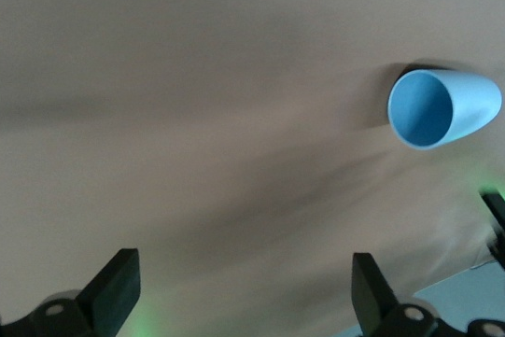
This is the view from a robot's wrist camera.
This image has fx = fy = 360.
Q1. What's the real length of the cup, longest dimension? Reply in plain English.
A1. The length of the cup is about 4.9 inches.

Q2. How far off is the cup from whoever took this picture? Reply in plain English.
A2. The image puts the cup at a depth of 15.6 inches.

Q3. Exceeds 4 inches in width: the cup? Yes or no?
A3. No.

